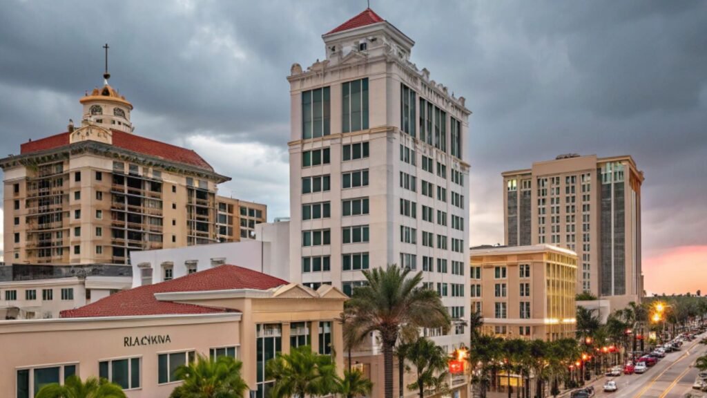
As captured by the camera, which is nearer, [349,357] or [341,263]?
[349,357]

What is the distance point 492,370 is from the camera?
3027 inches

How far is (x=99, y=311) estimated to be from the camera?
138 ft

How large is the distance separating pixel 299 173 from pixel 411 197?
11.4m

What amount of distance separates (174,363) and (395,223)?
32.2m

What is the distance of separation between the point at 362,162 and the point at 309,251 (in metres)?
10.1

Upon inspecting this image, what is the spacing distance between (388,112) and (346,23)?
13.1 m

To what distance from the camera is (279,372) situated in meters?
38.0

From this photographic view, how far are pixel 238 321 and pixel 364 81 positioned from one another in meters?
32.9

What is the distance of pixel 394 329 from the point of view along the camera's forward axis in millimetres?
48938

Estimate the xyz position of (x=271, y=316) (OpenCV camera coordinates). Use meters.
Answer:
(-5.05, 7.26, 44.06)

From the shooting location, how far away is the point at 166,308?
41.6 meters

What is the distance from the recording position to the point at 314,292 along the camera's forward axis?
48969mm

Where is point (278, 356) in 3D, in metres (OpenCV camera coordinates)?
(-4.22, 8.88, 40.22)

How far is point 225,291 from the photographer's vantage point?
42.7 metres

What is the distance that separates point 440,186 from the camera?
250ft

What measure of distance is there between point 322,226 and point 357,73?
15.1 m

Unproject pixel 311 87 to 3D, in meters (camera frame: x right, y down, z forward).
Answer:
(-4.16, -11.11, 71.19)

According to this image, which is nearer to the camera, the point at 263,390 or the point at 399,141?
the point at 263,390

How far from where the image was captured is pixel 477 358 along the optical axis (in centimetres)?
7712

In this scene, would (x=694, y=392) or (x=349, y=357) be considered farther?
(x=694, y=392)

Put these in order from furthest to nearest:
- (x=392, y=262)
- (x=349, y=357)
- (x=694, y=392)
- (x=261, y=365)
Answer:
1. (x=694, y=392)
2. (x=392, y=262)
3. (x=349, y=357)
4. (x=261, y=365)

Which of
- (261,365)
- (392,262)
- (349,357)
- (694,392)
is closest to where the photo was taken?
(261,365)
